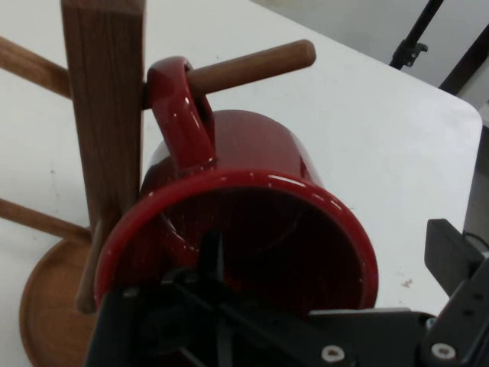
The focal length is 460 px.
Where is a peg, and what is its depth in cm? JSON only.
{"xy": [253, 66], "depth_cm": 15.1}
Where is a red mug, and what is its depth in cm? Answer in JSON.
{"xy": [253, 221], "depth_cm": 24.9}
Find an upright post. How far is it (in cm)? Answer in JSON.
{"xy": [103, 99], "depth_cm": 15.0}
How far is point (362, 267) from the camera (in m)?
0.165
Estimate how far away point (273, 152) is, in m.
0.166
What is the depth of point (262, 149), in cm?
16.6
